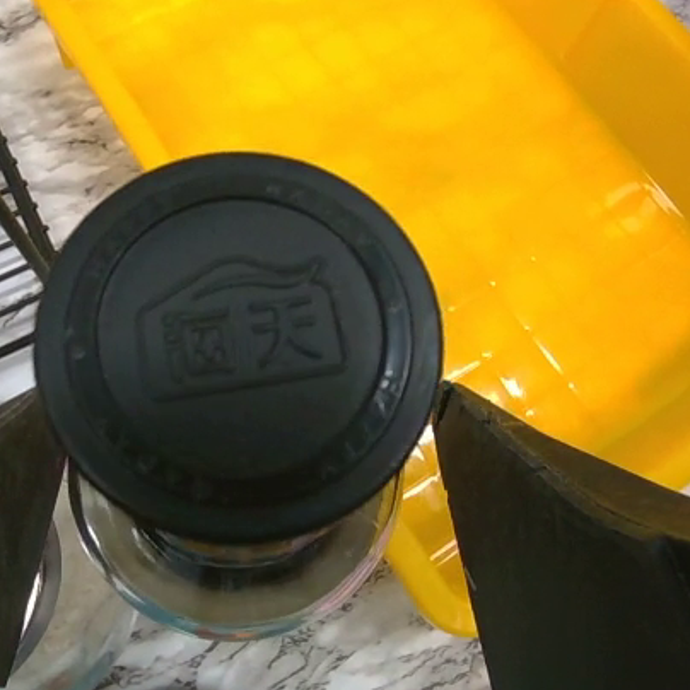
### Robot gripper question: is the jar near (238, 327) within 0.11 m of the fingertips in a straight line?
1: No
2: Yes
2

### After the gripper moves 0.4 m in its pointing direction, are the fingertips beyond the point level with the yellow tray near (602, 205)?
1: Yes
2: No
1

### For the jar, the stationary target, which direction must the yellow tray near (602, 205) be moved horizontally in the image?
1: right
2: left
2

### To reach the jar in this image, which way should the yellow tray near (602, 205) go vertically?
1: down
2: up
1

